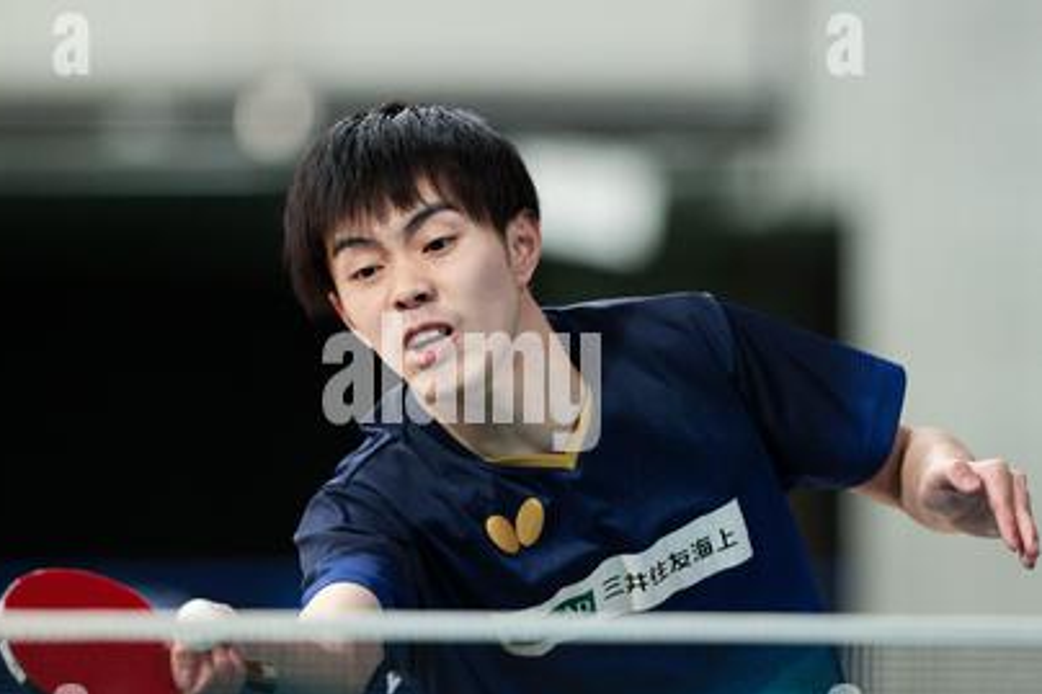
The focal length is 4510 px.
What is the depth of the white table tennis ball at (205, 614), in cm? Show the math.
Opposite edges: (176, 612), (235, 612)
Real span: about 6.2 cm
Apparent span = 235 - 176 = 59 px
Depth = focal length * real span / apparent span = 4510 * 6.2 / 59 = 473.9 cm
